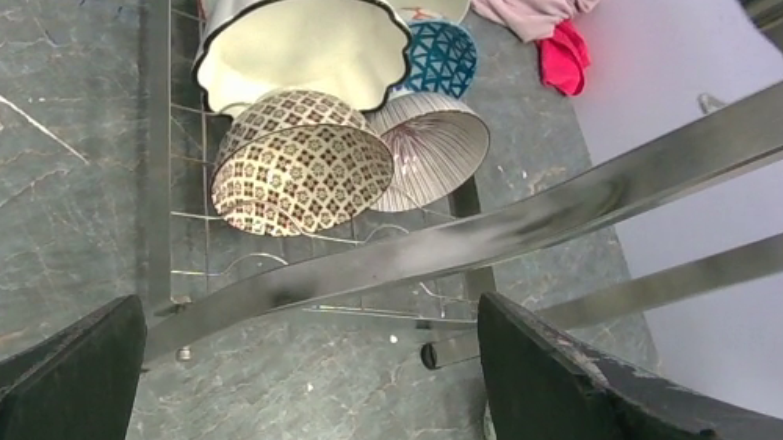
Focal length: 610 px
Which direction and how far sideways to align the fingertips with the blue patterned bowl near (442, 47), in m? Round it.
Maybe 0.10 m to the right.

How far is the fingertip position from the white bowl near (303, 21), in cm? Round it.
Looks like 28 cm.

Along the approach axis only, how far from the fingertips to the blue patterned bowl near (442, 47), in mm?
Roughly 322 mm ahead of the tips.

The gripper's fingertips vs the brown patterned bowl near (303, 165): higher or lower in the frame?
The gripper's fingertips are lower in the frame.

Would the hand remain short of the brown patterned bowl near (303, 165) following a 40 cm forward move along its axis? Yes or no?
no

